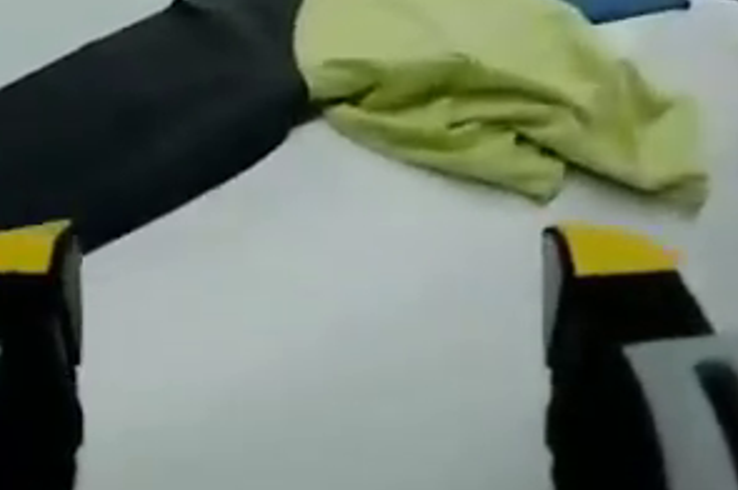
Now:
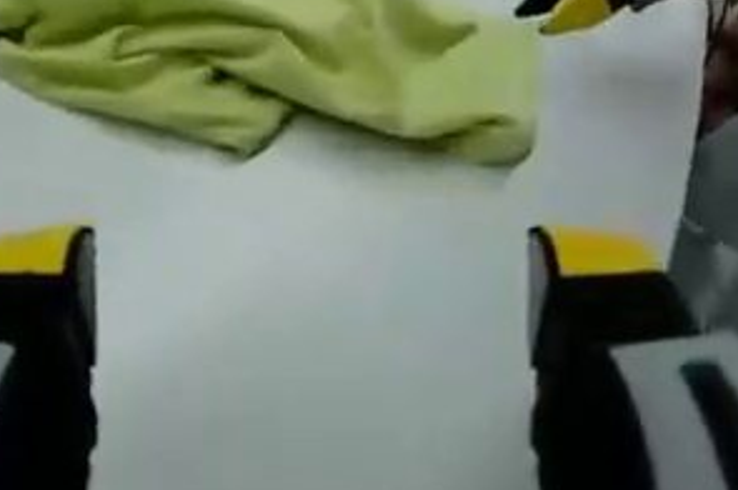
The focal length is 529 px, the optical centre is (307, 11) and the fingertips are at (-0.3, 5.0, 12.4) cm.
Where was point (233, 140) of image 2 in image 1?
[539, 191]
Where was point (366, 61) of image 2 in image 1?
[618, 130]
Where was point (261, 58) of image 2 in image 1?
[553, 128]
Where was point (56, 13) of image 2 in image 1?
[391, 84]
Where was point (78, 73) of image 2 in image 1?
[422, 138]
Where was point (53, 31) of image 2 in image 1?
[388, 98]
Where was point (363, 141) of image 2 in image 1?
[612, 190]
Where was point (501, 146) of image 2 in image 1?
[693, 194]
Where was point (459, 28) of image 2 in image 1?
[665, 102]
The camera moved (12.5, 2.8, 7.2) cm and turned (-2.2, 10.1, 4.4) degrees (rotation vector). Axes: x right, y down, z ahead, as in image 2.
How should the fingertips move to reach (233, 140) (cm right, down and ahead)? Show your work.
In image 1: (539, 191)
Lens distortion: too large to triangulate
Estimated depth ≈ 22.4 cm
Right of the camera ≈ -3.2 cm
Down from the camera ≈ 5.6 cm
From the fingertips = (right, down, depth) - fingertips = (-3.2, 5.6, 22.4) - (-0.3, 5.0, 12.4) = (-2.9, 0.6, 10.0) cm
Between the fingers? no
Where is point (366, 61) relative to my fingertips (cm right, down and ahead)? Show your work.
In image 1: (618, 130)
Lens distortion: too large to triangulate
Estimated depth ≈ 26.1 cm
Right of the camera = (x - centre x) · depth / focal length = (366 - 307) · 26.1 / 529 = 2.9 cm
Down from the camera = (y - centre y) · depth / focal length = (61 - 11) · 26.1 / 529 = 2.5 cm
From the fingertips = (right, down, depth) - fingertips = (2.9, 2.5, 26.1) - (-0.3, 5.0, 12.4) = (3.2, -2.5, 13.7) cm
Between the fingers? no
